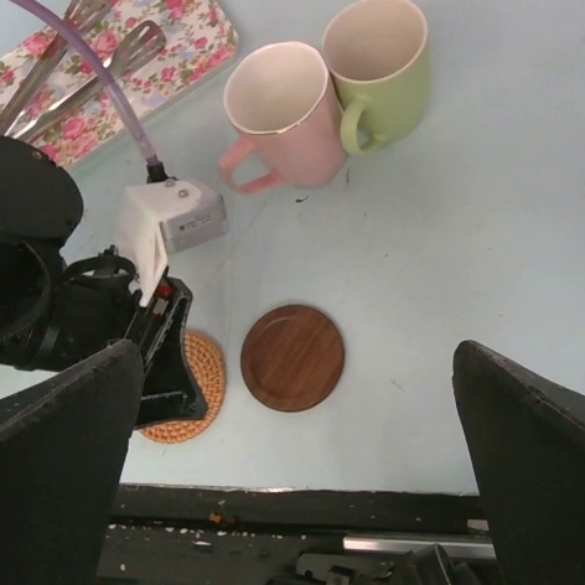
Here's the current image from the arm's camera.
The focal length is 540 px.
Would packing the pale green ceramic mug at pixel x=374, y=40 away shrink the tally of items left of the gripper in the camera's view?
no

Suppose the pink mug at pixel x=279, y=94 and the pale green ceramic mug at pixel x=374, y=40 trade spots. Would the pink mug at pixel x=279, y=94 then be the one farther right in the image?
yes

